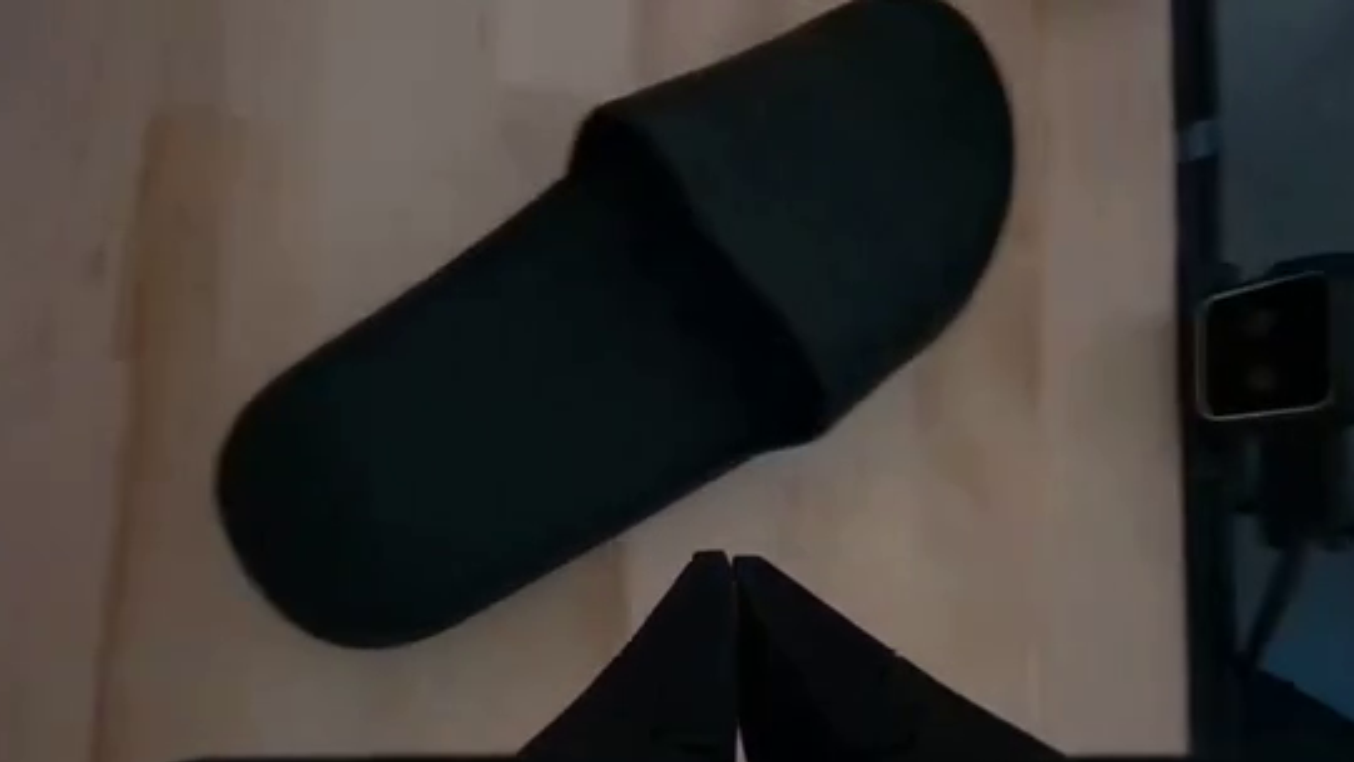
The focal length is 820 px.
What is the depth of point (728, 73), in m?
0.207
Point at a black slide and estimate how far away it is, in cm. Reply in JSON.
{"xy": [733, 271], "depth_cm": 18.8}
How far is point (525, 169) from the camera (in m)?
0.238
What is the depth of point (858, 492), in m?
0.250
